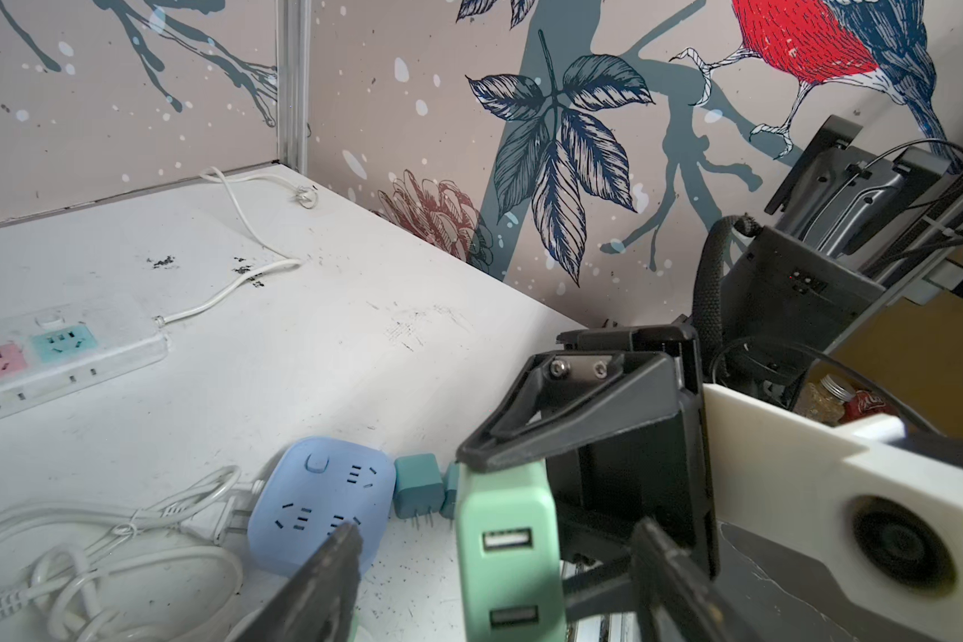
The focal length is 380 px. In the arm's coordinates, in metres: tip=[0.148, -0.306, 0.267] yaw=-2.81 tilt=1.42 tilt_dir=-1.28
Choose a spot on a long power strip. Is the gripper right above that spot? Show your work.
Long power strip: at (87, 342)
Spot straight below the gripper: (490, 539)
Error right in the image ≈ -0.304 m
Error up in the image ≈ 0.216 m
Image right, in the arm's axes = (cos(yaw), sin(yaw)) = (cos(-2.81), sin(-2.81)) = (-0.946, -0.326)
Image up, in the arm's axes = (-sin(yaw), cos(yaw)) = (0.326, -0.946)
Move = error right × image right + error up × image up = -0.304 × (-0.946, -0.326) + 0.216 × (0.326, -0.946) = (0.358, -0.105) m
Goal = tip + move = (0.148, -0.306) + (0.358, -0.105) = (0.506, -0.411) m
Distance to move = √(0.358² + (-0.105)²) = 0.373 m
Lined up (within 0.02 m)? 0.373 ≥ 0.02, so no
